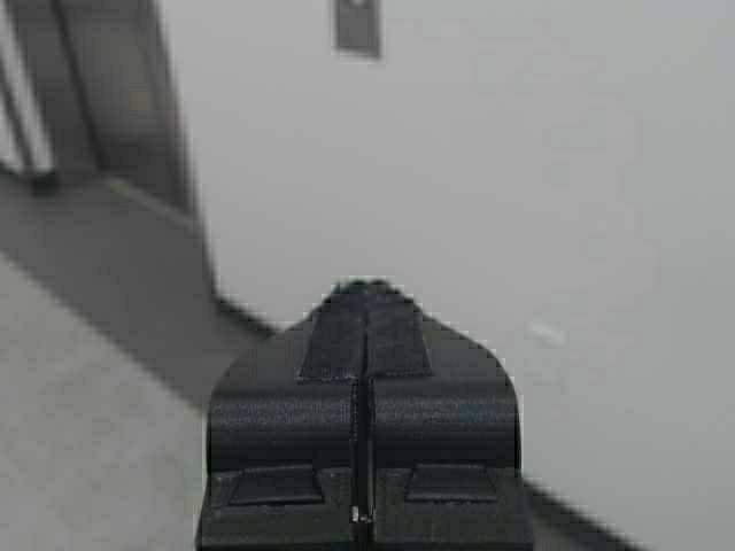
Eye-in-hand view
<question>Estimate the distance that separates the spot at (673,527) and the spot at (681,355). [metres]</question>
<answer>0.32</answer>
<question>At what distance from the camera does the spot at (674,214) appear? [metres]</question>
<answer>0.94</answer>
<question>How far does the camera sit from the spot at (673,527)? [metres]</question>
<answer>1.16</answer>
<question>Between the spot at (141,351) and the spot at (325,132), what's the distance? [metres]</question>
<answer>0.88</answer>
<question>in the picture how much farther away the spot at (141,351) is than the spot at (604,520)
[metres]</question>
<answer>0.64</answer>
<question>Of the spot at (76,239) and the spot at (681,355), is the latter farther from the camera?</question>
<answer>No</answer>
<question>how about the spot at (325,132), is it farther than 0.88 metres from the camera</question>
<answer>Yes</answer>
